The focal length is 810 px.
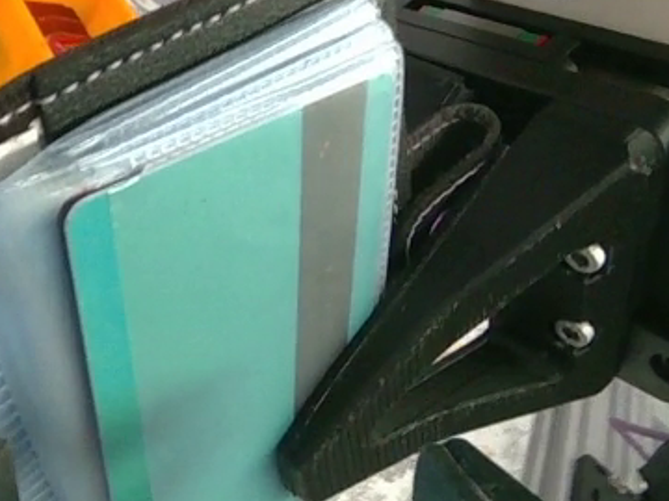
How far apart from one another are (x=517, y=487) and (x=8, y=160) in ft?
0.198

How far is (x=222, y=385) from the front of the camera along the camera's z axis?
11.7 centimetres

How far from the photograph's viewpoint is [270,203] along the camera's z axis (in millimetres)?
107

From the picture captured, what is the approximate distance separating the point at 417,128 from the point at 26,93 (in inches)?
3.37

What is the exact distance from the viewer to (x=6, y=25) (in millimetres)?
554

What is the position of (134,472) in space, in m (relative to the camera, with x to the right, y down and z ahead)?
(-0.028, 0.031, 0.110)

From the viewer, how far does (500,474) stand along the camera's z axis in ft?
0.277

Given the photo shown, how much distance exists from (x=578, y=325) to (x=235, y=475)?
0.073 meters

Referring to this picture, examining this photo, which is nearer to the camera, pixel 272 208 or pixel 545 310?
pixel 272 208

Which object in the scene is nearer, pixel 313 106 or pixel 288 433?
pixel 313 106

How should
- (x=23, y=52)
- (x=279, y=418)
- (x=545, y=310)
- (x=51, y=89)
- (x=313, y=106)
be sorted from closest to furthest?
(x=51, y=89)
(x=313, y=106)
(x=279, y=418)
(x=545, y=310)
(x=23, y=52)

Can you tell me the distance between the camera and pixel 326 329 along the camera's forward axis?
0.433 feet

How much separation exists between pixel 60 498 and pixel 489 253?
7.8 cm

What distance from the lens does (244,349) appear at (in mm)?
118

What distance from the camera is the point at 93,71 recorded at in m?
0.086

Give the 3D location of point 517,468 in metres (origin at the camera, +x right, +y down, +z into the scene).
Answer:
(0.141, 0.172, 0.685)

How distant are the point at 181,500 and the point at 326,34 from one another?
0.234 ft

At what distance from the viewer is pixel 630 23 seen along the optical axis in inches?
6.38

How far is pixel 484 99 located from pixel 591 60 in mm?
23

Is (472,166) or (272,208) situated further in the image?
(472,166)

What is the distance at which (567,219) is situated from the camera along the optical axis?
5.47 inches

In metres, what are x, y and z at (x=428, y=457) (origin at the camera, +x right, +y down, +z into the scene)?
(0.009, 0.022, 0.090)

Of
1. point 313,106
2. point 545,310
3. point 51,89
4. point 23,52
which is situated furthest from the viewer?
point 23,52
